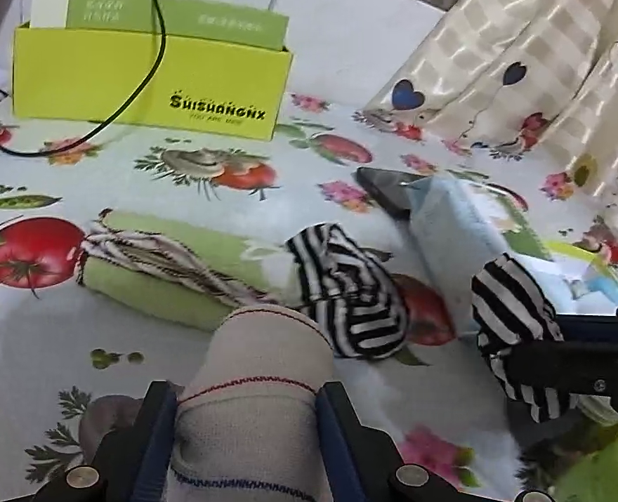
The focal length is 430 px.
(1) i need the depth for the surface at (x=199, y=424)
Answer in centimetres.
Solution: Somewhere near 10.6cm.
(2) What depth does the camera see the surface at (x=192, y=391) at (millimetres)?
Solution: About 116mm from the camera.
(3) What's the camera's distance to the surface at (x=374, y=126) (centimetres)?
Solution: About 59.5cm.
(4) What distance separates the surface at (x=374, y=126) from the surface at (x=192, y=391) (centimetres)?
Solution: My estimate is 54.1cm.
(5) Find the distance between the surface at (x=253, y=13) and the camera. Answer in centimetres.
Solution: It's about 35.4cm away.
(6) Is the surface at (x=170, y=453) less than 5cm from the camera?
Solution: No.
